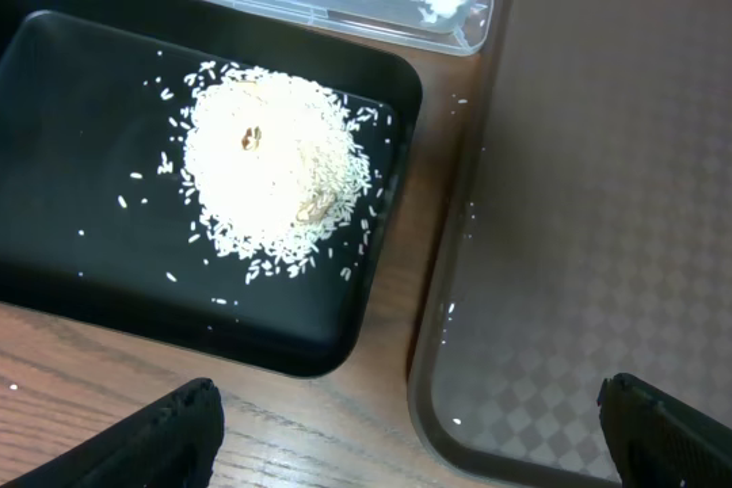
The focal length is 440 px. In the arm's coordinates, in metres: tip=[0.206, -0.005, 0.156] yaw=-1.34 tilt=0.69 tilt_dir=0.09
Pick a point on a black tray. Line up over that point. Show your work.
Black tray: at (53, 136)
Where the gripper would land: (372, 367)
Gap right in the image ~ -0.197 m
Gap up in the image ~ 0.133 m
Image right, in the arm's axes = (cos(yaw), sin(yaw)) = (cos(-1.34), sin(-1.34)) = (0.229, -0.973)
Image up, in the arm's axes = (-sin(yaw), cos(yaw)) = (0.973, 0.229)
Move = gap right * image right + gap up * image up = -0.197 * (0.229, -0.973) + 0.133 * (0.973, 0.229) = (0.084, 0.222) m
Target = tip + move = (0.206, -0.005) + (0.084, 0.222) = (0.290, 0.217) m
Length of the move = sqrt(0.084**2 + 0.222**2) = 0.237 m
Already lined up (within 0.02 m)? 0.237 >= 0.02, so no
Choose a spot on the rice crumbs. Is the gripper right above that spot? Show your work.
Rice crumbs: at (271, 161)
Where the gripper would land: (372, 367)
Gap right in the image ~ -0.065 m
Gap up in the image ~ 0.121 m
Image right, in the arm's axes = (cos(yaw), sin(yaw)) = (cos(-1.34), sin(-1.34)) = (0.229, -0.973)
Image up, in the arm's axes = (-sin(yaw), cos(yaw)) = (0.973, 0.229)
Move = gap right * image right + gap up * image up = -0.065 * (0.229, -0.973) + 0.121 * (0.973, 0.229) = (0.103, 0.091) m
Target = tip + move = (0.206, -0.005) + (0.103, 0.091) = (0.309, 0.086) m
Length of the move = sqrt(0.103**2 + 0.091**2) = 0.137 m
Lined up (within 0.02 m)? 0.137 >= 0.02, so no
